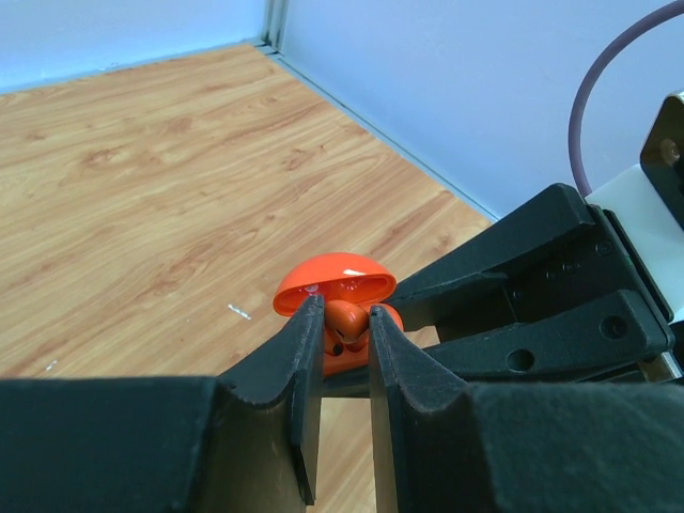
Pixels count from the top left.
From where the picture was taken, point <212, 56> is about 27.0 inches away.
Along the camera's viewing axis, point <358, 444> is 14.2 inches out.
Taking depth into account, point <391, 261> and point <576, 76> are 13.7 inches apart.
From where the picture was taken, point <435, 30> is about 24.6 inches away.
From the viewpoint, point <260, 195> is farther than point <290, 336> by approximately 16.1 inches.
